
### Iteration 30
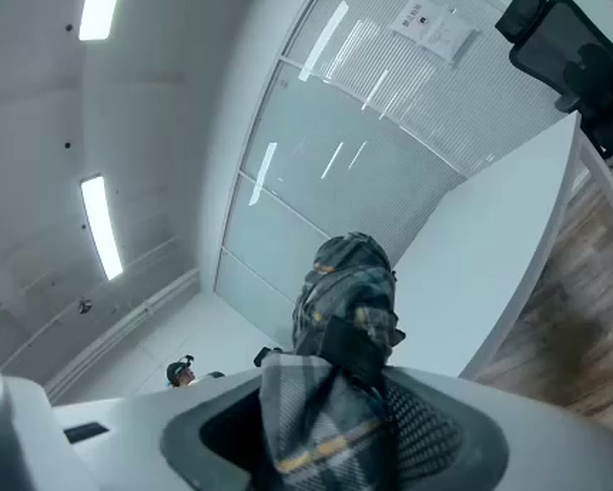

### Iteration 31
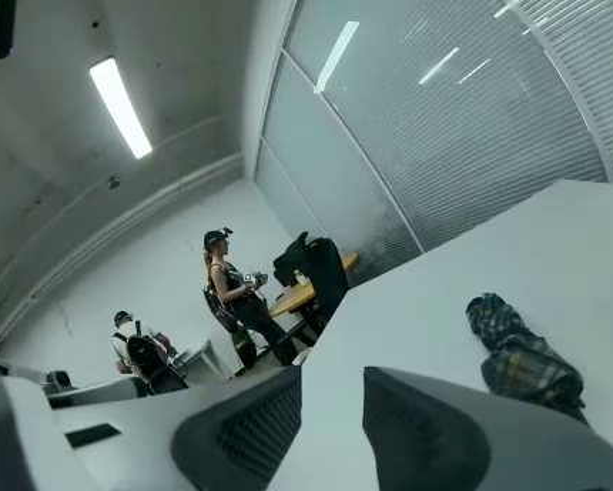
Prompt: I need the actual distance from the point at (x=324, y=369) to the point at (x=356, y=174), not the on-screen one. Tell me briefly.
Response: Around 1.260 meters.

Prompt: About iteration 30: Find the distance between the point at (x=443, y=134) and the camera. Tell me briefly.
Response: It's 1.164 meters away.

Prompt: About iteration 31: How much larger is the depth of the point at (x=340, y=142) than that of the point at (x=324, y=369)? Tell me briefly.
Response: It's 0.881 meters farther away.

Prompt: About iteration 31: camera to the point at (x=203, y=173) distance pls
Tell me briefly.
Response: That's 2.646 meters.

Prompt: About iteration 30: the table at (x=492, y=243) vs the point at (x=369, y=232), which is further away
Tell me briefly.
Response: The point at (x=369, y=232) is farther.

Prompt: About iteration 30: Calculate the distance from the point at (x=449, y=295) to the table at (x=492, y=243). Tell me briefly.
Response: It comes to 0.208 meters.

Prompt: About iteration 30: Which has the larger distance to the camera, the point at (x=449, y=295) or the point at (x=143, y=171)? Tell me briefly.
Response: The point at (x=143, y=171) is deeper.

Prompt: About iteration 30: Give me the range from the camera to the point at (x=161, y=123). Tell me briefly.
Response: 2.068 meters, roughly.

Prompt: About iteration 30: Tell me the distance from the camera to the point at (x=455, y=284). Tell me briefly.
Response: 0.566 meters or so.

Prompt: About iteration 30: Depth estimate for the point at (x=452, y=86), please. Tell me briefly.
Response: Close to 1.001 meters.

